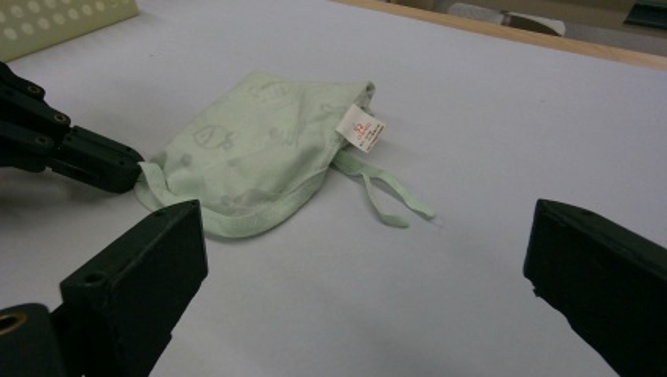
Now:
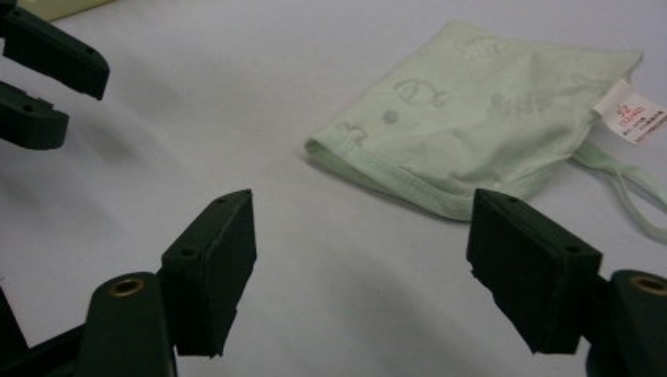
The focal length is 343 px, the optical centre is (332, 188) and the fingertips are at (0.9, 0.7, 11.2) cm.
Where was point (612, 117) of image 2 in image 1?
[351, 133]
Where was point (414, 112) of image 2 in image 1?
[206, 153]
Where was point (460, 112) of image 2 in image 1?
[244, 147]
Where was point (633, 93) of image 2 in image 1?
[363, 113]
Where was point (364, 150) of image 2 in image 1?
[164, 190]
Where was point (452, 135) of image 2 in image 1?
[235, 168]
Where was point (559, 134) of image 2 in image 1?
[314, 153]
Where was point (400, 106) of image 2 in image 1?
[195, 150]
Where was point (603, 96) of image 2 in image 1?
[341, 119]
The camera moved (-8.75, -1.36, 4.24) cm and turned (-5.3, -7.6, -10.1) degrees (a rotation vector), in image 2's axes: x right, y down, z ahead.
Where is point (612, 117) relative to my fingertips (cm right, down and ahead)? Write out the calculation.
Same point in image 1: (351, 133)
Lens distortion: small
Without the rotation = (351, 133) rotated by (5.3, 7.6, 10.1) degrees = (411, 107)
Shift in x = 411 - 612 = -201 px
Pixels from centre = 411 - 332 = 79 px
Depth = (focal length × move right - pixels from centre × move ahead) / shift = (343 × (-8.75) - 79 × 4.24) / (-201) = (-3001.25 - 334.96) / (-201) = -3336.21 / (-201) = 16.6 cm
Right of the camera ≈ 13.7 cm
Down from the camera ≈ -3.5 cm
From the fingertips = (right, down, depth) - fingertips = (13.7, -3.5, 16.6) - (0.9, 0.7, 11.2) = (12.8, -4.2, 5.4) cm
If I closed now, would that point be between the fingertips? no
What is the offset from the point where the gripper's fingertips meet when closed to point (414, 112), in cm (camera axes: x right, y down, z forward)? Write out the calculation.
Same point in image 1: (206, 153)
Lens distortion: small
Without the rotation = (206, 153) rotated by (5.3, 7.6, 10.1) degrees = (264, 105)
Shift in x = 264 - 414 = -150 px
Pixels from centre = 264 - 332 = -68 px
Depth = (focal length × move right - pixels from centre × move ahead) / shift = (343 × (-8.75) - (-68) × 4.24) / (-150) = (-3001.25 - (-288.32)) / (-150) = -2712.93 / (-150) = 18.1 cm
Right of the camera = (x - centre x) × depth / focal length = (414 - 332) × 18.1 / 343 = 4.3 cm
Down from the camera = (y - centre y) × depth / focal length = (112 - 188) × 18.1 / 343 = -4.0 cm
From the fingertips = (right, down, depth) - fingertips = (4.3, -4.0, 18.1) - (0.9, 0.7, 11.2) = (3.4, -4.7, 6.9) cm
If I closed now, would that point be between the fingertips? no
